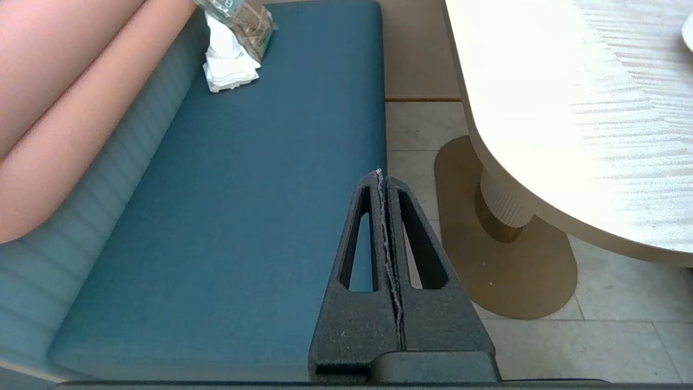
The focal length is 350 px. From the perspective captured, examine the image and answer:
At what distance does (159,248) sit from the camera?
2.038 feet

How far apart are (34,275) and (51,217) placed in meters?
0.087

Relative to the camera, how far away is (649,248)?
0.270 m

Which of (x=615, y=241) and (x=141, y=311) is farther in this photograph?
(x=141, y=311)

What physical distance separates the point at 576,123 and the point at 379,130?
18.52 inches

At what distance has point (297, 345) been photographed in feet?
1.666

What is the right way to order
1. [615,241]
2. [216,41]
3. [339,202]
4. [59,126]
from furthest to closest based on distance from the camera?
[216,41] → [339,202] → [59,126] → [615,241]

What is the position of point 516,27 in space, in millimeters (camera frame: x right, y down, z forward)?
(230, -233, 476)

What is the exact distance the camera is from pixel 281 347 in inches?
20.02

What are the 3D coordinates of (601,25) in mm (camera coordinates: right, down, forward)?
(342, -234, 472)

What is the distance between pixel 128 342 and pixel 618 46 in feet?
2.586

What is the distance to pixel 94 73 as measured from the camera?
557mm

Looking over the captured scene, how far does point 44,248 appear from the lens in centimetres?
52.5

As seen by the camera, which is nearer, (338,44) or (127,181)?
(127,181)

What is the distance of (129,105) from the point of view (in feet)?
2.063

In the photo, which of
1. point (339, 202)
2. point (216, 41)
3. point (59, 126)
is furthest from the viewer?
point (216, 41)

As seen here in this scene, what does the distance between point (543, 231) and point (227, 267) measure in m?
0.894

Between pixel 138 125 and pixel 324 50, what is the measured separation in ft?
1.751

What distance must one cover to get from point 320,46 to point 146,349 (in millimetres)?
859

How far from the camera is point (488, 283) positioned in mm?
939

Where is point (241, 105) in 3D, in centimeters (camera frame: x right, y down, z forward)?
(-26.0, -22.8, 86.1)

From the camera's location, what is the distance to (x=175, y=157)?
0.759 metres

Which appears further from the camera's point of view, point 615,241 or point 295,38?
point 295,38
